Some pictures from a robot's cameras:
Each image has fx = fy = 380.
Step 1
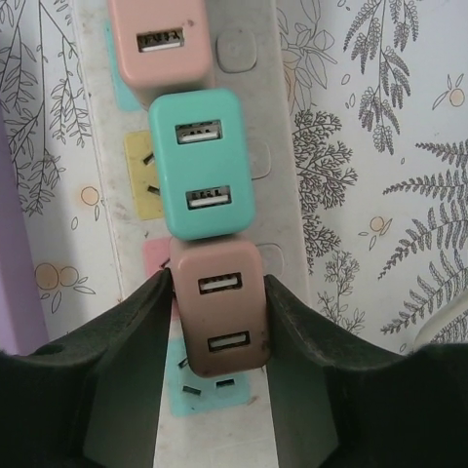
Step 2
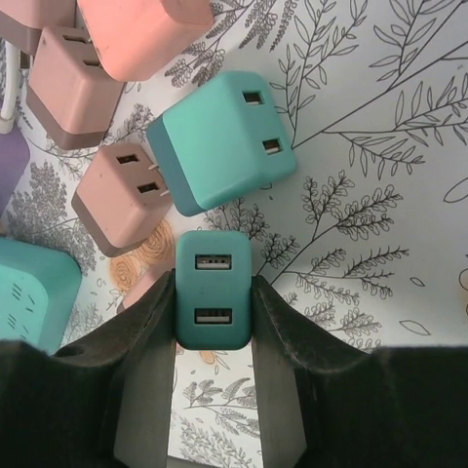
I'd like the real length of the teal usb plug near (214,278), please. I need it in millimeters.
Approx. 40 mm

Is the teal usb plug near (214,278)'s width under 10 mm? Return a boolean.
False

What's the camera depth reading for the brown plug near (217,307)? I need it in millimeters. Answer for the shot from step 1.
Approx. 111 mm

